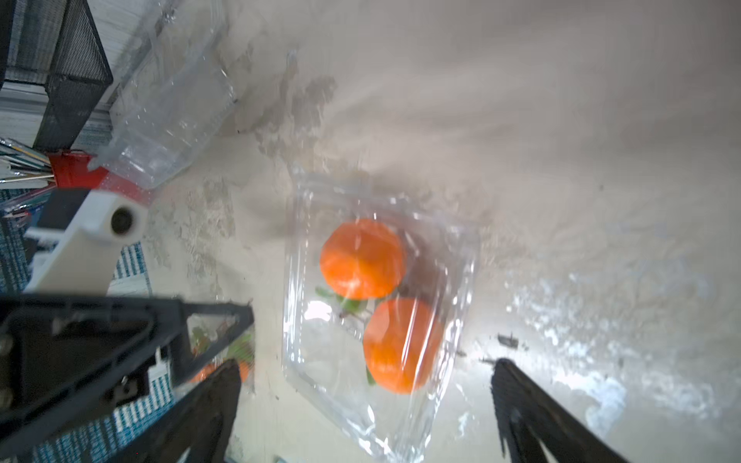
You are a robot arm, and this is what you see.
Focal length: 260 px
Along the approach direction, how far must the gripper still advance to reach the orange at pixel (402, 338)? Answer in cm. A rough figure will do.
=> 8 centimeters
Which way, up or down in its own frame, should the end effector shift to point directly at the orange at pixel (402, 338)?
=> down
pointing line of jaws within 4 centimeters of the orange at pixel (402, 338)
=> no
